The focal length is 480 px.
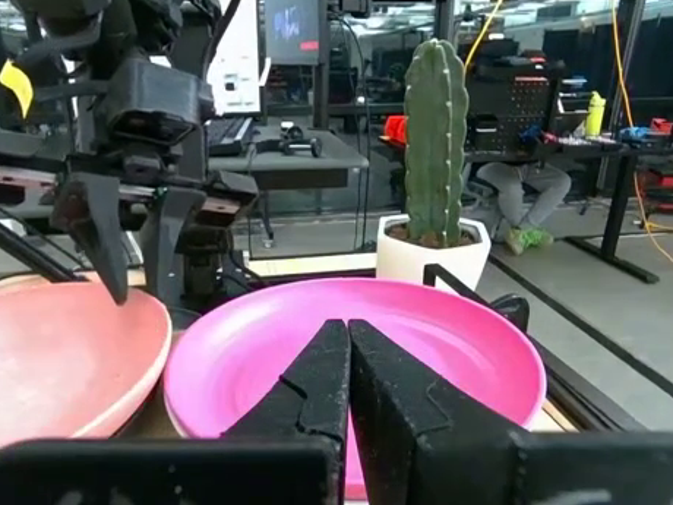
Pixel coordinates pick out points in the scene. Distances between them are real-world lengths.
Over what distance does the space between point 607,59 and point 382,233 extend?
3965 mm

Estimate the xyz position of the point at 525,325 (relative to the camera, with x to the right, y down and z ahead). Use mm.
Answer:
(251, 98, 647)

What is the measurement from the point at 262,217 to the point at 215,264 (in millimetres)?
2904

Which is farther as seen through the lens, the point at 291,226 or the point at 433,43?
the point at 291,226

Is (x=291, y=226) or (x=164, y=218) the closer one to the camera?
(x=164, y=218)

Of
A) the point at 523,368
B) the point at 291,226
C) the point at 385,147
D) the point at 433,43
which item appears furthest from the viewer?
the point at 291,226

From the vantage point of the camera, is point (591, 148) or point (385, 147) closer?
point (591, 148)

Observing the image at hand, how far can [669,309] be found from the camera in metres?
2.46

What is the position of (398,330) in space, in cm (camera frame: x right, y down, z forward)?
(4.1, 5.2, 32.2)

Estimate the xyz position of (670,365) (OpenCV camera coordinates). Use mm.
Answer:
(1362, 462, 2011)

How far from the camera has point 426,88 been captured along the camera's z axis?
0.51 metres

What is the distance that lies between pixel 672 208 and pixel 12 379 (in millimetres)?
4672

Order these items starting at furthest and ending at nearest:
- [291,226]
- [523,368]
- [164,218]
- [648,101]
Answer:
1. [648,101]
2. [291,226]
3. [164,218]
4. [523,368]

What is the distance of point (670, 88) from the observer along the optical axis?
4.14 metres

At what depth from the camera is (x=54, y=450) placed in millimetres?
33

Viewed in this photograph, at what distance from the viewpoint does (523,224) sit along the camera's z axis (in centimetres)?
324.9

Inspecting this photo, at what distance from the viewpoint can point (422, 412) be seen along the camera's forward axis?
0.213 ft

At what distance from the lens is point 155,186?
0.32 meters

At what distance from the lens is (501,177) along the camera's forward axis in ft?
10.32

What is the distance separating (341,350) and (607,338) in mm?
2451

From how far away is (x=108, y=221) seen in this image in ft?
0.93

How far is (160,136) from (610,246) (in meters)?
3.28

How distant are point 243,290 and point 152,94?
420mm
